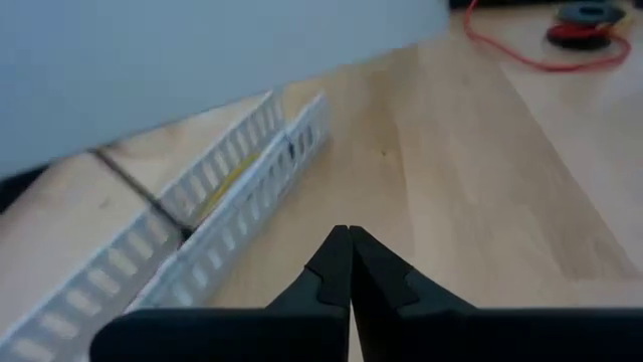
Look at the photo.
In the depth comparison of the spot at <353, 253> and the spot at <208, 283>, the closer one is the spot at <353, 253>.
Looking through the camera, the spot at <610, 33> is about 40.2 centimeters away.
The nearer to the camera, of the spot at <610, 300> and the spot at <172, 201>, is the spot at <610, 300>.
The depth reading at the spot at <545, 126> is 29.9 centimeters.
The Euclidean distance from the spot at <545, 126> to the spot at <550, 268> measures 15.9 centimeters.
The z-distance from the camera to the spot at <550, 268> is 20.0 centimeters.
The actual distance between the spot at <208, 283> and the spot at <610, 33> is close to 53.5 centimeters.
